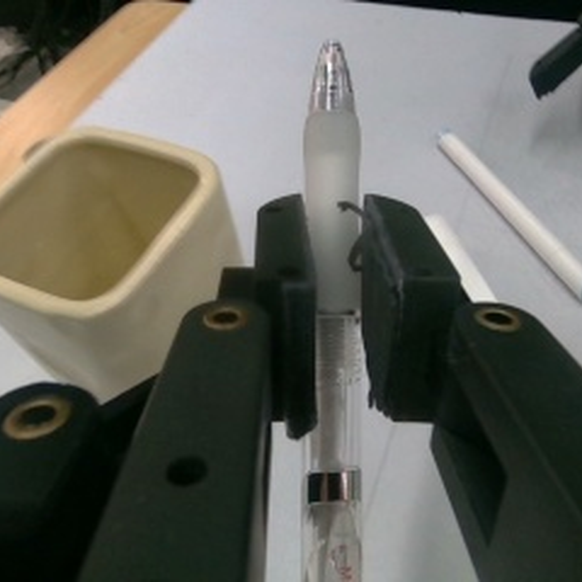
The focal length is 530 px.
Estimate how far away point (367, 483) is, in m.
0.225
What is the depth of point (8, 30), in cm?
186.3
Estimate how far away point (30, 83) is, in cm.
167.4
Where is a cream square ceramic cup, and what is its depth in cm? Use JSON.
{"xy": [86, 255], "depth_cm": 24.1}
